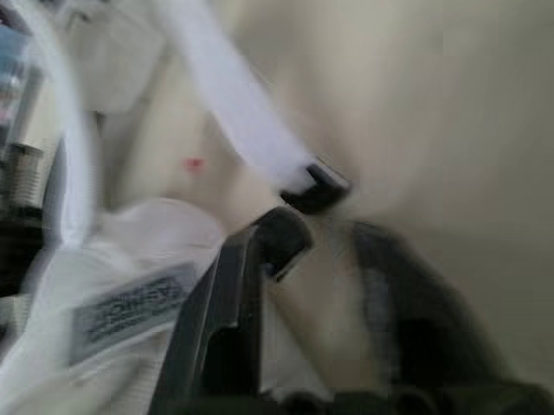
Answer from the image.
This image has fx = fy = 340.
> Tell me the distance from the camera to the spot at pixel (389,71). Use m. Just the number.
0.097
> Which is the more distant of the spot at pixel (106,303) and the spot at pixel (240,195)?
spot at pixel (240,195)
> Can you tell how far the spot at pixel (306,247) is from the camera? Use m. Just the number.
0.095
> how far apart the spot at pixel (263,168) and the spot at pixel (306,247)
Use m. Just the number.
0.030
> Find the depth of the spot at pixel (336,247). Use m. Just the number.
0.096
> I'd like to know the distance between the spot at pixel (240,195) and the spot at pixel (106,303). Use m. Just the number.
0.055
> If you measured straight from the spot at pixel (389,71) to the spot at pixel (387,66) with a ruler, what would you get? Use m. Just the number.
0.002
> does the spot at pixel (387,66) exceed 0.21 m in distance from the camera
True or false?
false
